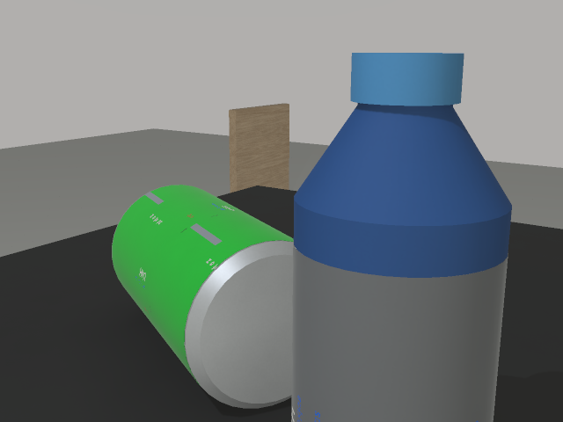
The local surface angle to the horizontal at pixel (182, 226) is 29 deg.
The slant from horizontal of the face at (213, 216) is 8 deg.
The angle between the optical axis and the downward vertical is 76 deg.
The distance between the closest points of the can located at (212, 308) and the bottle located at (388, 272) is 1 inch.
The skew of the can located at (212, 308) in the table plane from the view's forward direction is 27 deg.
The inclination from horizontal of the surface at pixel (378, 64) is 90 deg.
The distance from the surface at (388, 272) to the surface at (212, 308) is 3 inches.
